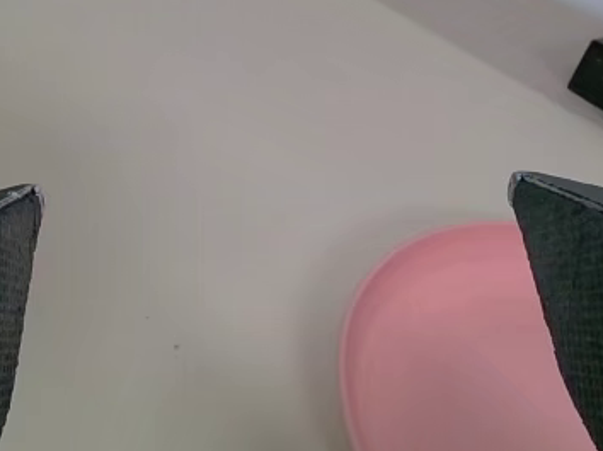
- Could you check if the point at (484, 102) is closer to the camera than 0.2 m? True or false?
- false
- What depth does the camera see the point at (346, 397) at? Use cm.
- That's 23.1 cm.
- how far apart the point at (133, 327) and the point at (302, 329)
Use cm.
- About 6.6 cm.
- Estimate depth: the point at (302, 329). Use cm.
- Approximately 27.0 cm.
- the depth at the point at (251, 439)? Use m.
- Maybe 0.229 m.
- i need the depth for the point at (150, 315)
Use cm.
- I'd say 25.5 cm.
